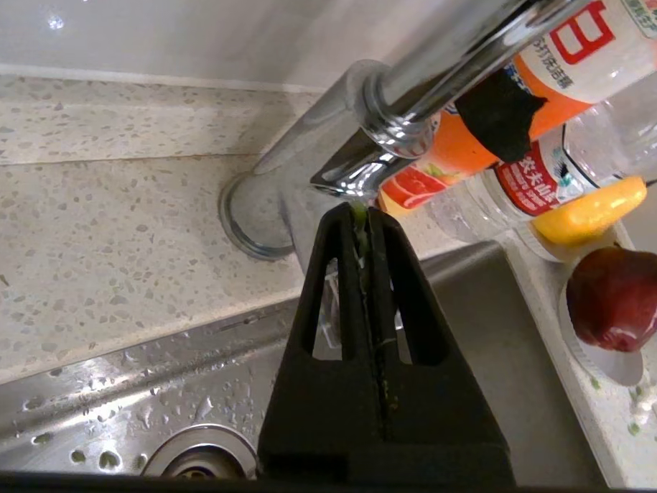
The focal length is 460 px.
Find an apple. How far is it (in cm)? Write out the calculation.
Location: (618, 287)
Endpoints: (608, 349), (627, 249)
Size in pixels = √((627 - 608)² + (349 - 249)²) = 102 px
True size ≈ 8.3 cm
Distance from the camera = focal length · true size / size in pixels = 460 · 8.3 / 102 = 37.4 cm
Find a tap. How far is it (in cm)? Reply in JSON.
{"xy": [360, 134], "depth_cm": 17.3}
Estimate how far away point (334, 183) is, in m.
0.19
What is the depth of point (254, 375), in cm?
43.1
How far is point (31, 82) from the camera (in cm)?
15.8
